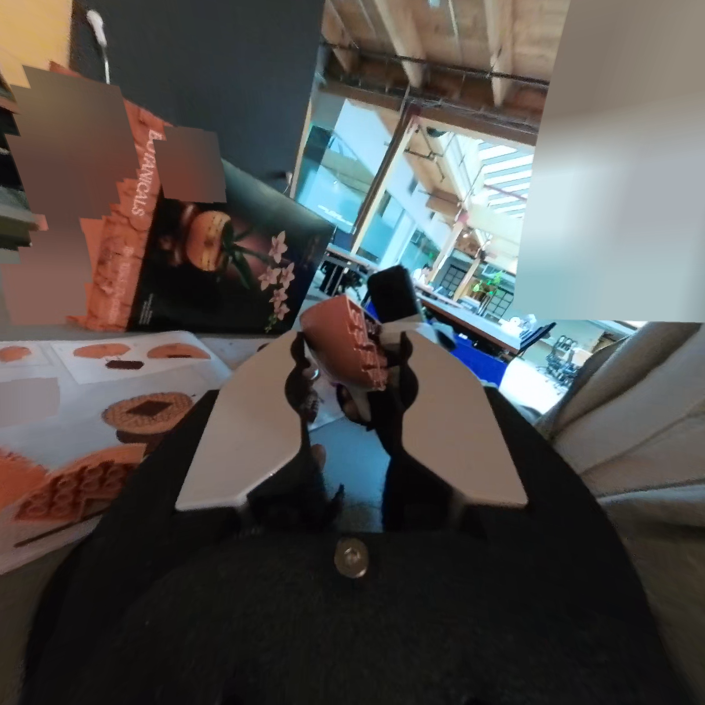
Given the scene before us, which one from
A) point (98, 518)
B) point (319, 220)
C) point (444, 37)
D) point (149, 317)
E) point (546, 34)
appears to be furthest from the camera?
point (444, 37)

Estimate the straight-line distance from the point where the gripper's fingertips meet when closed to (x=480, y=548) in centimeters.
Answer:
10.5

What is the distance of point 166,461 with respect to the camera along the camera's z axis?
0.071 metres

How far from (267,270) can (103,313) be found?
17.9 cm

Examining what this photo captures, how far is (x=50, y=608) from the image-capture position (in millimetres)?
105

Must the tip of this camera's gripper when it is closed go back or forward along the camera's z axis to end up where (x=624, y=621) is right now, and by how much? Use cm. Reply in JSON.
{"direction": "back", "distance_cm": 9.9}

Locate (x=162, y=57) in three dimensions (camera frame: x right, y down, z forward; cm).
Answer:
(-19.7, -30.6, 30.7)

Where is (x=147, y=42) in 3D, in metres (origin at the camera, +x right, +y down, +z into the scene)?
(-0.204, -0.309, 0.294)

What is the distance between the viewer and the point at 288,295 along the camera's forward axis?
17.44 inches

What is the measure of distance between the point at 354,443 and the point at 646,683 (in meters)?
0.272

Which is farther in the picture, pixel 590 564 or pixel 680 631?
pixel 680 631

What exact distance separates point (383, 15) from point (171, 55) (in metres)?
4.404

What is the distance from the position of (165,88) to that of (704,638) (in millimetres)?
551

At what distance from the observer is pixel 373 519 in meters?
0.226

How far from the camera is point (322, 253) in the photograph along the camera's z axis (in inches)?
17.77

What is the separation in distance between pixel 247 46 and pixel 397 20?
440.2 centimetres

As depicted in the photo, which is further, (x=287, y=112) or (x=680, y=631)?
(x=287, y=112)

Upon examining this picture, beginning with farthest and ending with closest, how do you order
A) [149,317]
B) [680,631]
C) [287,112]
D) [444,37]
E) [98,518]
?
[444,37], [287,112], [149,317], [98,518], [680,631]

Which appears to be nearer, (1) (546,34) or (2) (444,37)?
(1) (546,34)

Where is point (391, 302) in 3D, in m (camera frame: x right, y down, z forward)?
(0.039, -0.050, 0.296)

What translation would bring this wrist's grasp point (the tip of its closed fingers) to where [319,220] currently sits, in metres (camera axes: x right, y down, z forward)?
(-0.046, -0.173, 0.263)

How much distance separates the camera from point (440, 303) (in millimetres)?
2169

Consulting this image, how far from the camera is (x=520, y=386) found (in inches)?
176.83

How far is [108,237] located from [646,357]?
421 mm

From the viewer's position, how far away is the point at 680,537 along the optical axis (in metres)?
0.143

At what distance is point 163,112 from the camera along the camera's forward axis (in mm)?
322

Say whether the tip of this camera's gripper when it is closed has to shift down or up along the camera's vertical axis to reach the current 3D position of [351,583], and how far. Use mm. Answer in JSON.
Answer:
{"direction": "down", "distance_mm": 45}
